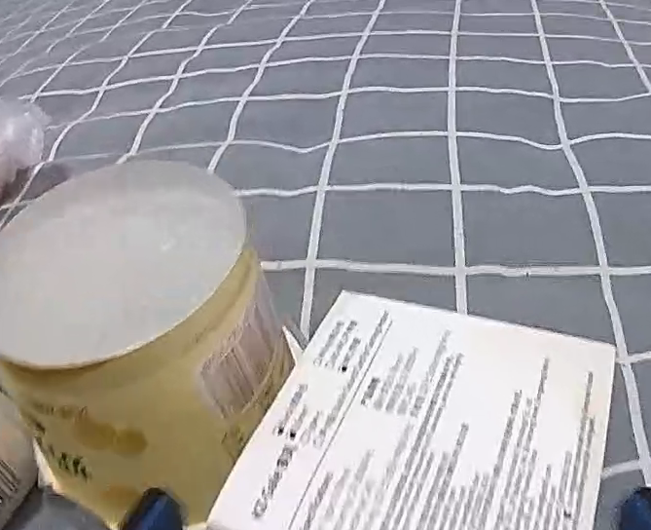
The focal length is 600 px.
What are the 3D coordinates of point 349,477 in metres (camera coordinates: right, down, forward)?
(0.004, 0.038, 0.104)

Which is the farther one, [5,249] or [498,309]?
[498,309]

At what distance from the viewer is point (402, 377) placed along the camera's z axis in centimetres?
12.0

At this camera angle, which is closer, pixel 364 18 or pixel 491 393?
pixel 491 393

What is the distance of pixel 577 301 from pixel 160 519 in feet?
0.456

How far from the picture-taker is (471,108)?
259 mm

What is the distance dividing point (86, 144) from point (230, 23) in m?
0.145

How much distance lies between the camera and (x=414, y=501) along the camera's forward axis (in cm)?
9.8

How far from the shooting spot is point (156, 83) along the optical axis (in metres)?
0.320

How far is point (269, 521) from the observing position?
0.101 metres

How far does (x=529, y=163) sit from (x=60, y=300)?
0.594 ft

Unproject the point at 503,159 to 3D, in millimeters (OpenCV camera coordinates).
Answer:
(70, -43, 229)

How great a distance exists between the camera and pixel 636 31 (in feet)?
1.040

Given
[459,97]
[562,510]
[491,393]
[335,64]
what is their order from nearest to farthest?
1. [562,510]
2. [491,393]
3. [459,97]
4. [335,64]

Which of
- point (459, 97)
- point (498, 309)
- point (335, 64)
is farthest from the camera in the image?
point (335, 64)

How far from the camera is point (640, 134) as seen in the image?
23.3 centimetres

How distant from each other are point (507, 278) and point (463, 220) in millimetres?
30

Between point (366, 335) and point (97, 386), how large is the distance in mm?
59

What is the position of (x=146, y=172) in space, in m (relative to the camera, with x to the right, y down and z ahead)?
(-0.044, -0.023, 0.143)

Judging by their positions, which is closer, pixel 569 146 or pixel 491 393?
pixel 491 393

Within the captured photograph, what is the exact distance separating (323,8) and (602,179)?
9.29 inches

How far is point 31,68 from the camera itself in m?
0.382

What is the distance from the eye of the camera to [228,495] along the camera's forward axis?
10.7 cm
